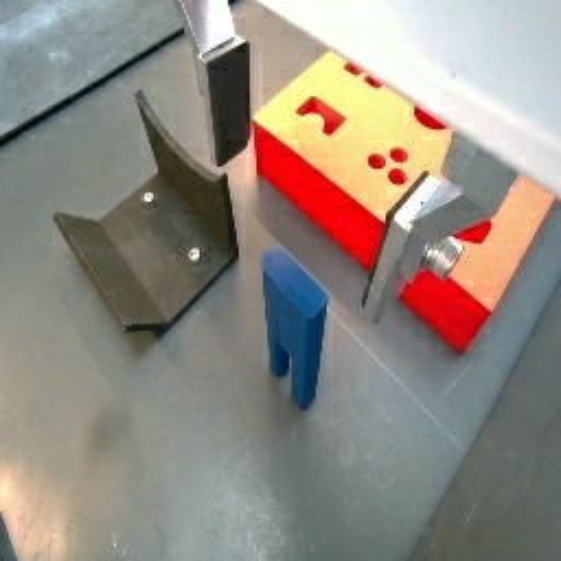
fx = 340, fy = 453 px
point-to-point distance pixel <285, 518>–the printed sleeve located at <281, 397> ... not in the image
